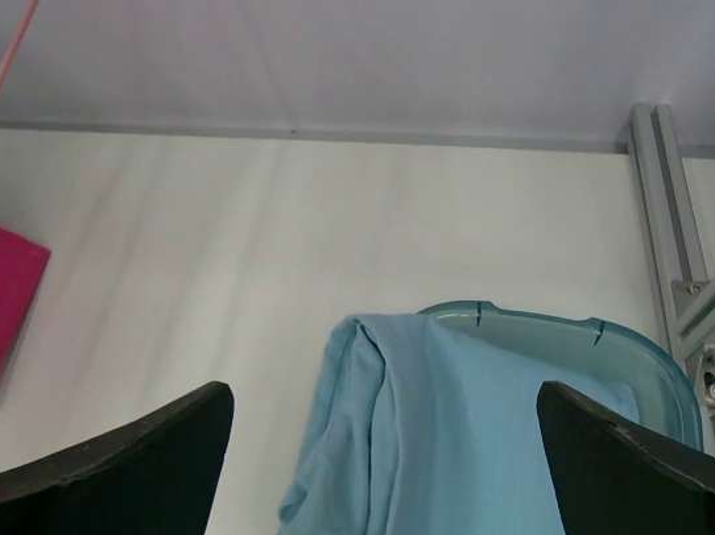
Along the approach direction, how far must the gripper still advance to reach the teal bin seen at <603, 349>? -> around 6.9 inches
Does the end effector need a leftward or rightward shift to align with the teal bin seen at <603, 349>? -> right
